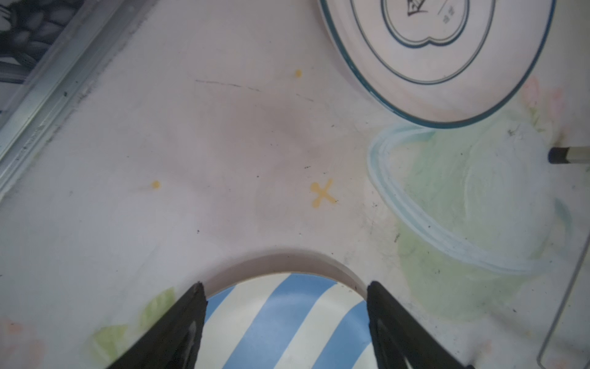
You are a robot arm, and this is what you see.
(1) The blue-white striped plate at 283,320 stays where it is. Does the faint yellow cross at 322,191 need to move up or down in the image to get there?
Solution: Down
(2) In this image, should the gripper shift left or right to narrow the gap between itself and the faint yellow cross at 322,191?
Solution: Right
